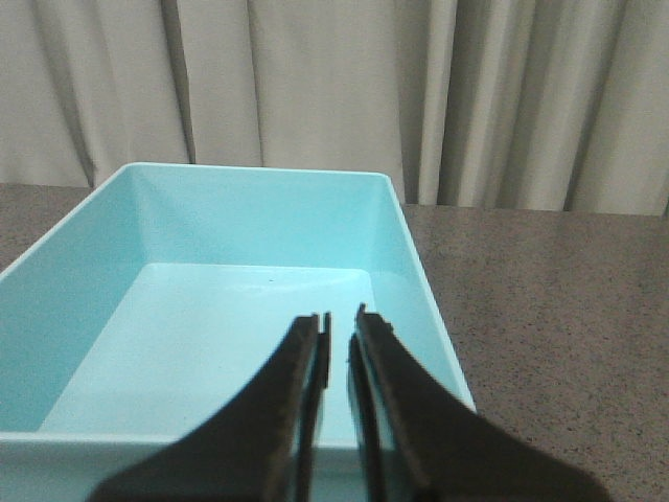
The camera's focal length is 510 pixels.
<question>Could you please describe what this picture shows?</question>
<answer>A light blue, open-topped rectangular container sits on a speckled brown surface in front of a pale curtain, with dark, blurry gripper fingers in the foreground.</answer>
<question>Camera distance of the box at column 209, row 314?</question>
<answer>43.4 cm</answer>
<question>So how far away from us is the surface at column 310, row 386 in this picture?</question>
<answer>9.3 cm</answer>
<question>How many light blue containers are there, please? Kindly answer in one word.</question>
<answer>One</answer>
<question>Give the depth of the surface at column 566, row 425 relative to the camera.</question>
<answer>34.3 cm</answer>
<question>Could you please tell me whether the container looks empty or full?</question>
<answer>The container looks empty.</answer>
